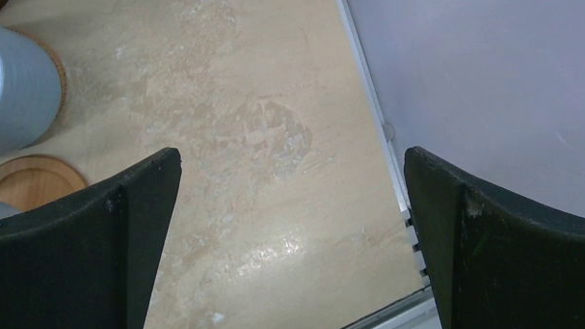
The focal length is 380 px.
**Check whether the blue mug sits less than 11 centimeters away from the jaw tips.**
Nope.

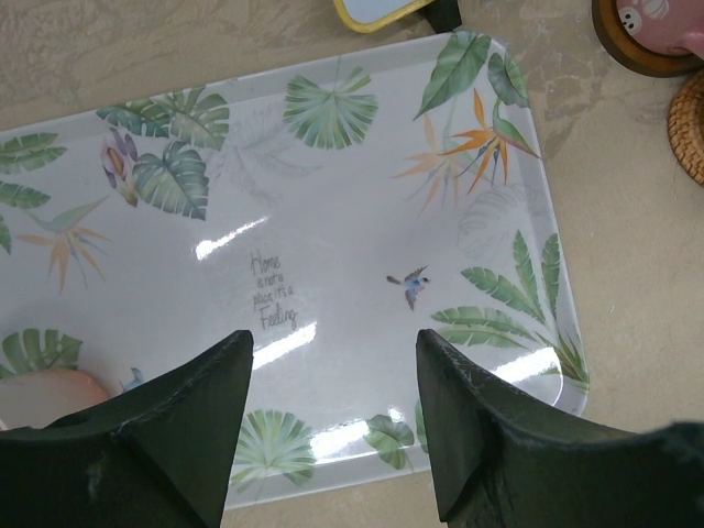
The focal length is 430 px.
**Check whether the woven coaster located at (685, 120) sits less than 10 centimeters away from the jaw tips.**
Nope.

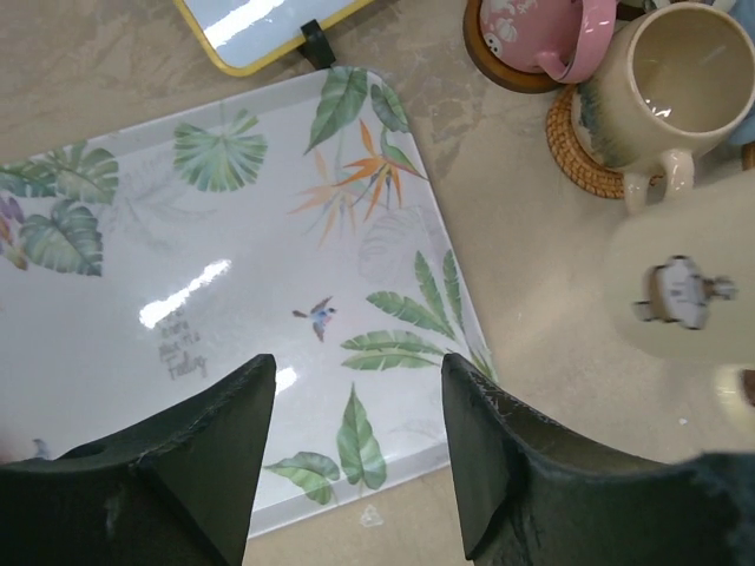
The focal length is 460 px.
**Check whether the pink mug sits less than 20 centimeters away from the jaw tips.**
Nope.

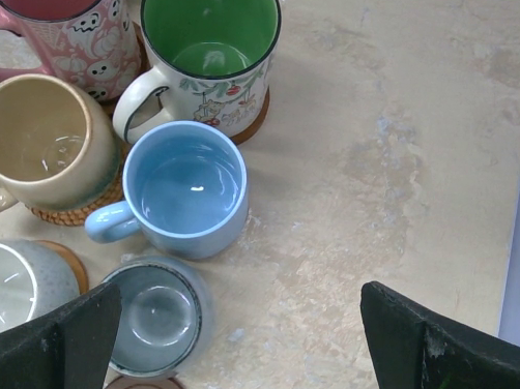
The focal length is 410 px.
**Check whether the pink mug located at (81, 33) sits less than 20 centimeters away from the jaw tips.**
Nope.

